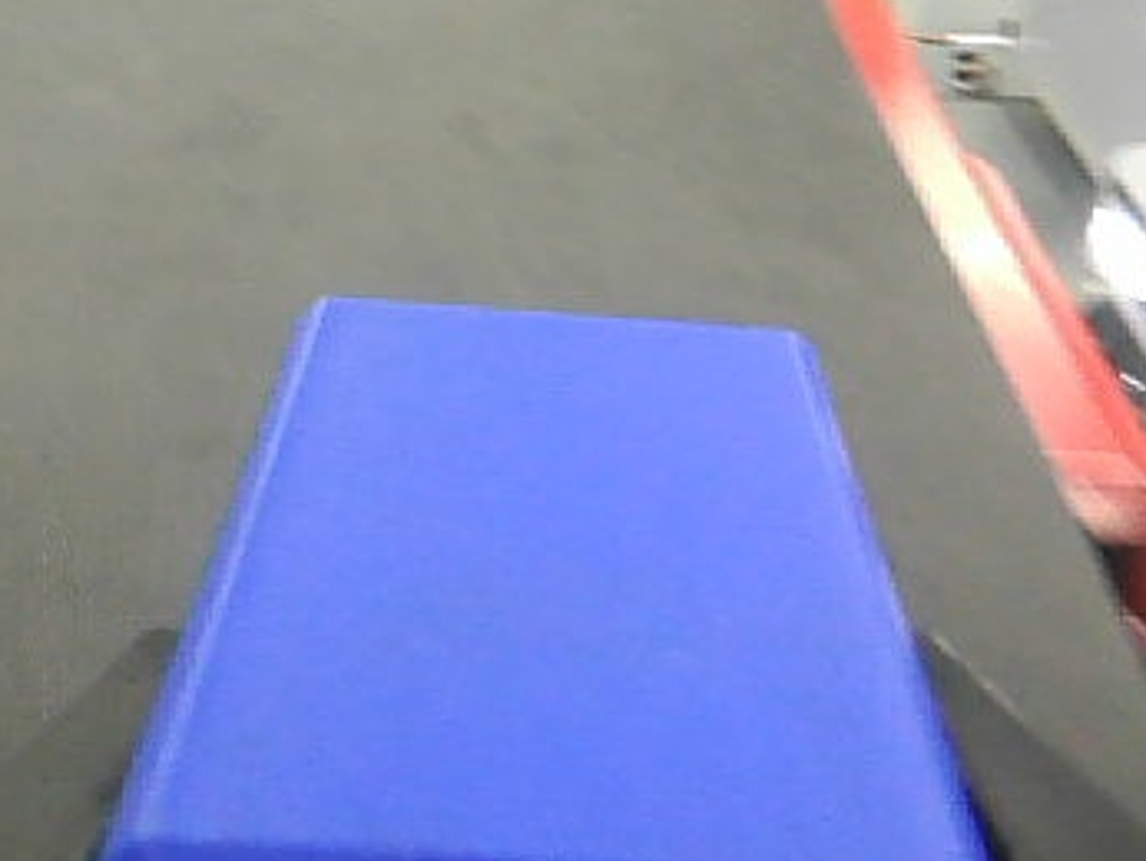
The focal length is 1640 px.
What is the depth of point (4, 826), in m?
0.094
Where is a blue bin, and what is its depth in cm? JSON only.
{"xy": [541, 859], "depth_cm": 8.5}
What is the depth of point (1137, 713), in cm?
45.1
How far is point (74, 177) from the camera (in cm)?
66.3
